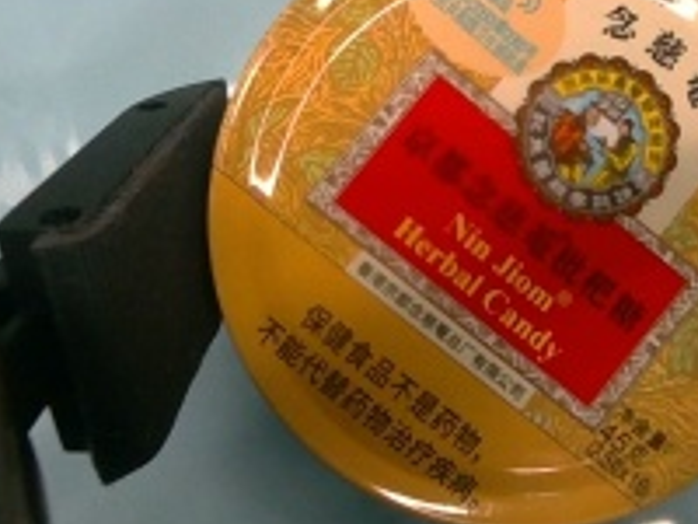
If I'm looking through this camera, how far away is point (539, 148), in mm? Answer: 73 mm
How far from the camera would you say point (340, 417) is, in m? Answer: 0.077 m
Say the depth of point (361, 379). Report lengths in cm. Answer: 7.6 cm
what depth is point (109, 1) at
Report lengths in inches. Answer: 4.4 in
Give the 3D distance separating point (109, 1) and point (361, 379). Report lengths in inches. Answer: 2.8 in
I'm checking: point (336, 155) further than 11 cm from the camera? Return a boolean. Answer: False
